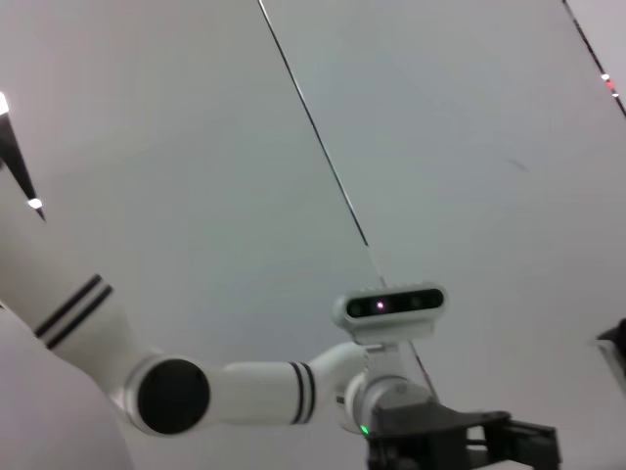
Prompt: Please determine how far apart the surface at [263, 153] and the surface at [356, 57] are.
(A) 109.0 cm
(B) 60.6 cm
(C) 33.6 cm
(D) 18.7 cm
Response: (D) 18.7 cm

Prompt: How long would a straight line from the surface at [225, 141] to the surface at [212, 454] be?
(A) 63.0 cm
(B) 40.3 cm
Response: (B) 40.3 cm

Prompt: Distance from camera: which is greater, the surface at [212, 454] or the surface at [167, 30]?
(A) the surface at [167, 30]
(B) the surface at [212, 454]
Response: (A) the surface at [167, 30]

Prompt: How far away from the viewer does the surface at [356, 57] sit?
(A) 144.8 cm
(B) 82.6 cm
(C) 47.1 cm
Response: (B) 82.6 cm

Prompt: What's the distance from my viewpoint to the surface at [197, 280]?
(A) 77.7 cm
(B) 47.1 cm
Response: (A) 77.7 cm

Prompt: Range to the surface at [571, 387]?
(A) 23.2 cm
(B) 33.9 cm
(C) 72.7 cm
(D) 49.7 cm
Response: (C) 72.7 cm

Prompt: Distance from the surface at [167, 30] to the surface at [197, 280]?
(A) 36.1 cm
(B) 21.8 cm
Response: (A) 36.1 cm

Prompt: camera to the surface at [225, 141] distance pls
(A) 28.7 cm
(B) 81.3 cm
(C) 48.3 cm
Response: (B) 81.3 cm

